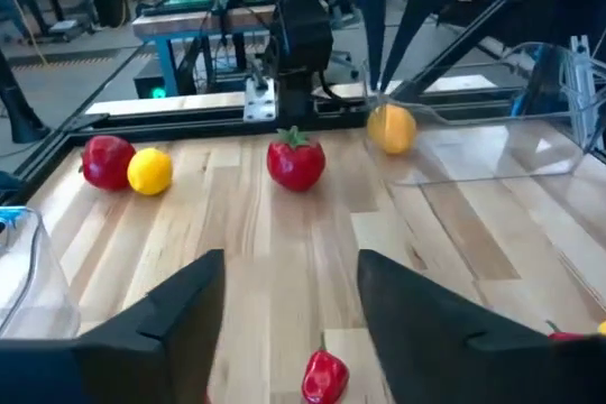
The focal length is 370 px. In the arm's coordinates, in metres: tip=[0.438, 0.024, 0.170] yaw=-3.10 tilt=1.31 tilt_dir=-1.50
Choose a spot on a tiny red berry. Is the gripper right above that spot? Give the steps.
Tiny red berry: at (324, 376)
Where the gripper would land: below the picture
Offset right in the picture ≈ 0.015 m
Offset up in the picture ≈ 0.050 m
Picture right, in the arm's axes = (cos(yaw), sin(yaw)) = (cos(-3.10), sin(-3.10)) = (-0.999, -0.042)
Picture up, in the arm's axes = (-sin(yaw), cos(yaw)) = (0.042, -0.999)
Move = offset right × picture right + offset up × picture up = 0.015 × (-0.999, -0.042) + 0.050 × (0.042, -0.999) = (-0.013, -0.051) m
Goal = tip + move = (0.438, 0.024) + (-0.013, -0.051) = (0.425, -0.027) m
Distance to move = √((-0.013)² + (-0.051)²) = 0.053 m
Lined up (within 0.02 m)? 0.053 ≥ 0.02, so no
